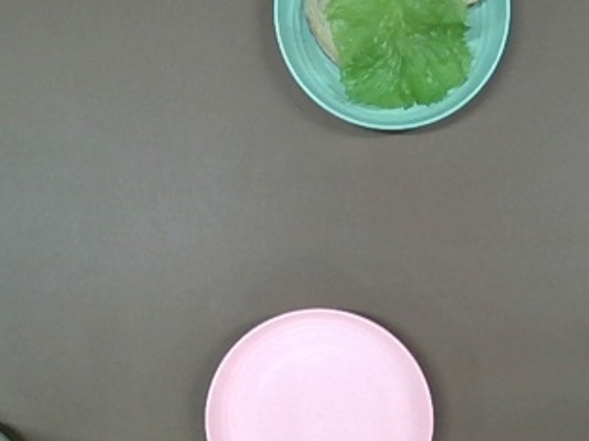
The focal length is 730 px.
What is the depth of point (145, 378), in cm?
65.7
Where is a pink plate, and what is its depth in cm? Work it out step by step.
Pixel: (319, 419)
Endpoints: (205, 420), (434, 420)
Apparent span = 434 - 205 = 229 px
True span ≈ 20.0 cm
Distance from the camera = focal length · true span / apparent span = 730 · 20.0 / 229 = 63.8 cm
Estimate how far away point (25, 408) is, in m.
0.661
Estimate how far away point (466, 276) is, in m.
0.645
